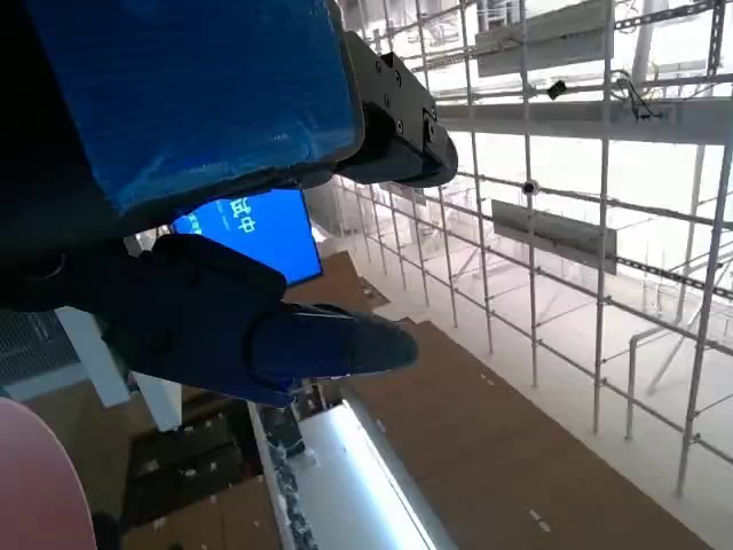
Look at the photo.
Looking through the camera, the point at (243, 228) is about 1.07 meters away.
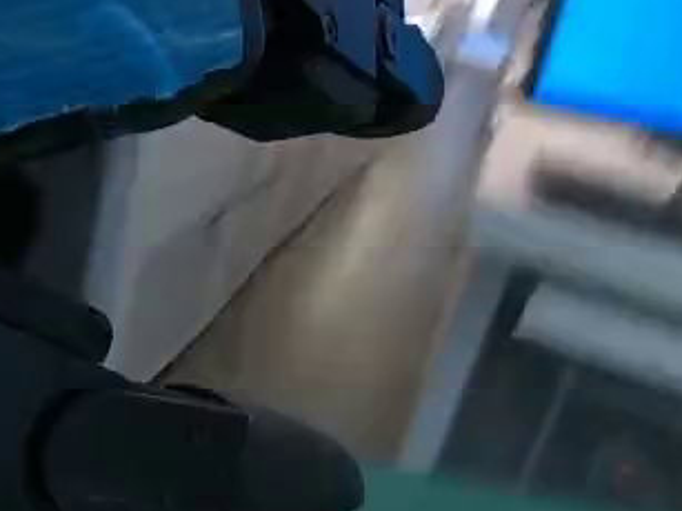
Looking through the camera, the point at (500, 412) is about 1.18 meters away.
